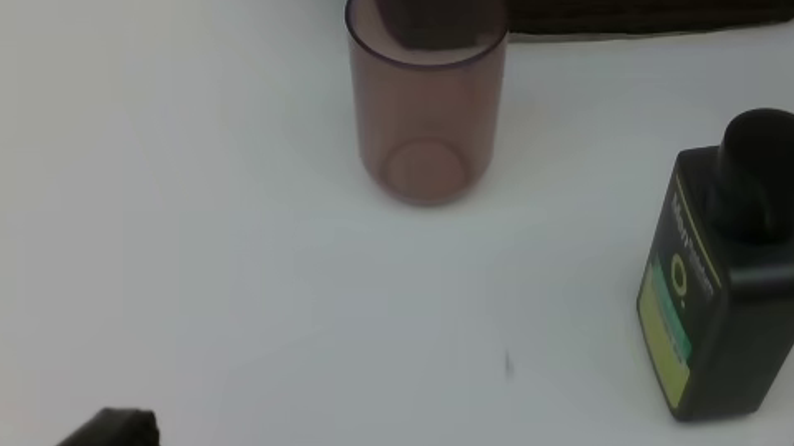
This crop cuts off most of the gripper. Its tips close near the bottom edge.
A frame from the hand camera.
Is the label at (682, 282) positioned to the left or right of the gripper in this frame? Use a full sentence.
Relative to the end effector, the label at (682, 282) falls on the right.
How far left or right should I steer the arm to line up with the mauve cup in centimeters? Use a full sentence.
The side offset from the fingertips to the mauve cup works out to 1.2 centimetres to the left.
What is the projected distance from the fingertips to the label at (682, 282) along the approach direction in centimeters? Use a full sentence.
In the pointing direction, the distance still to close between the jaws and the label at (682, 282) is 22.7 centimetres.
